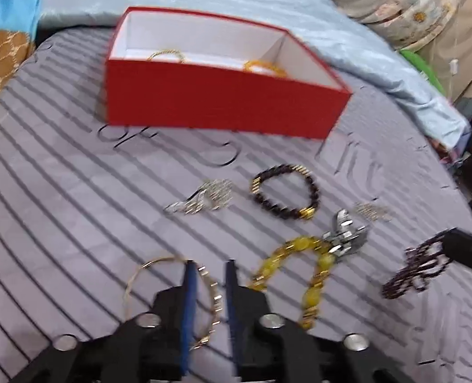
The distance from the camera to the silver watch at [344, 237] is 205 millimetres.
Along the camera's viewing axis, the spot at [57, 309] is 119 millimetres out.
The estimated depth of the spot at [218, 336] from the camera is 141 millimetres.
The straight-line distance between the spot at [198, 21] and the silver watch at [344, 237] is 313 millimetres.
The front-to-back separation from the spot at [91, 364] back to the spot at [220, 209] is 139 millimetres.
